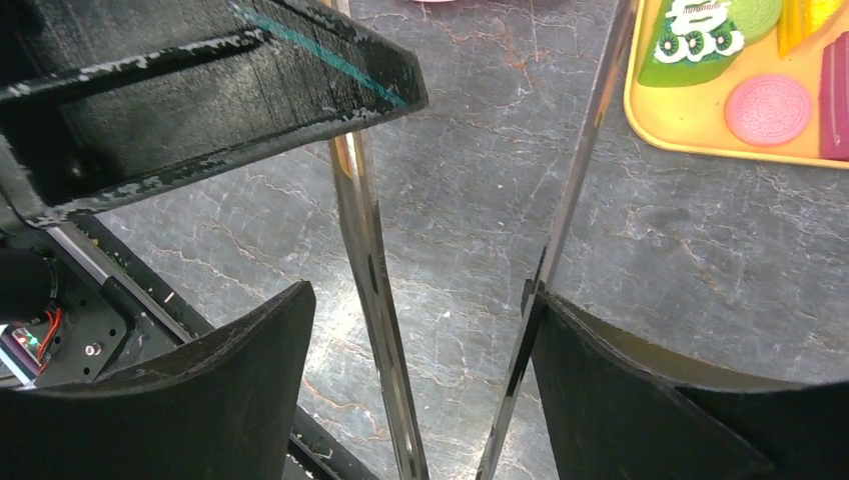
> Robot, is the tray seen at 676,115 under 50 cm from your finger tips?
yes
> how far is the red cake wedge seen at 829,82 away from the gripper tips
roughly 28.7 cm
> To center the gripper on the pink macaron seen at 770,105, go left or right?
right
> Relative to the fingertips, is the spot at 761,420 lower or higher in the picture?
lower
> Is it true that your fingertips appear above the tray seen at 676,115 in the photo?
no
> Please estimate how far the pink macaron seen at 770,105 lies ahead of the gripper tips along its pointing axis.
roughly 14.5 cm
